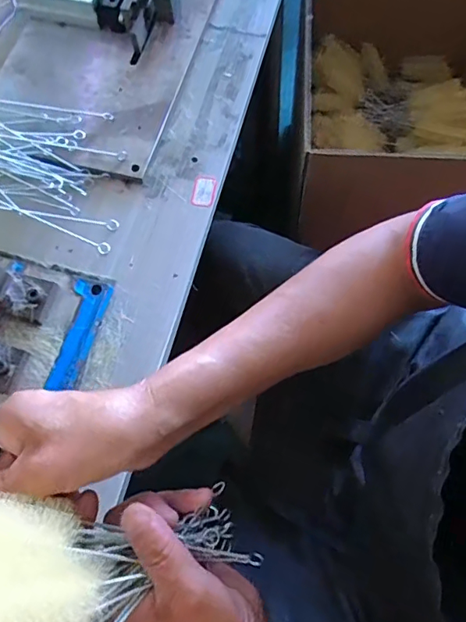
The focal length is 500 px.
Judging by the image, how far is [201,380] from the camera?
0.326 metres

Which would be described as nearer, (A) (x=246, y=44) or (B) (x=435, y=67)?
(A) (x=246, y=44)

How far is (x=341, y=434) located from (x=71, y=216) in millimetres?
386

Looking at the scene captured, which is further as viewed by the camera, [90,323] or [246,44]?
[246,44]

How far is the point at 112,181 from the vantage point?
21.81 inches

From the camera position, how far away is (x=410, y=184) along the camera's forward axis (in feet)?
1.989

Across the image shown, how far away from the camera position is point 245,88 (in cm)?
58.6

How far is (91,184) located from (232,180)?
802 mm

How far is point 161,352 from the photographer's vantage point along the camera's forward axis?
1.588 ft

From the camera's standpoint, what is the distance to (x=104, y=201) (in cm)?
54.6

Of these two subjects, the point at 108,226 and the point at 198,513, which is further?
the point at 108,226

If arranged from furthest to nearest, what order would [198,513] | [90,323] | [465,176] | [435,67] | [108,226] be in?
[435,67] > [465,176] > [108,226] > [90,323] > [198,513]

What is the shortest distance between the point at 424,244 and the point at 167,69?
16.35 inches

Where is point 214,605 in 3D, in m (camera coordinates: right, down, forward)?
(-0.011, 0.178, 0.312)

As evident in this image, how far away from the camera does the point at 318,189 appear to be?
0.641 m

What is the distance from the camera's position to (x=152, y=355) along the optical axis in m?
0.483

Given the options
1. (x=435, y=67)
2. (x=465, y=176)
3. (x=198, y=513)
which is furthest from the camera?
(x=435, y=67)

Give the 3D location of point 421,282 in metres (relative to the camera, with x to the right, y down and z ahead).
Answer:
(0.136, -0.021, 0.353)

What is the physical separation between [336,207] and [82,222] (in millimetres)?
327

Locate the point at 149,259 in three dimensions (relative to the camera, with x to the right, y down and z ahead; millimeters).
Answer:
(-89, -56, 530)

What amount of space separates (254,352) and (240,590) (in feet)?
0.538

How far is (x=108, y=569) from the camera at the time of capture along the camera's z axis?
0.968ft

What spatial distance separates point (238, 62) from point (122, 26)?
0.154 metres
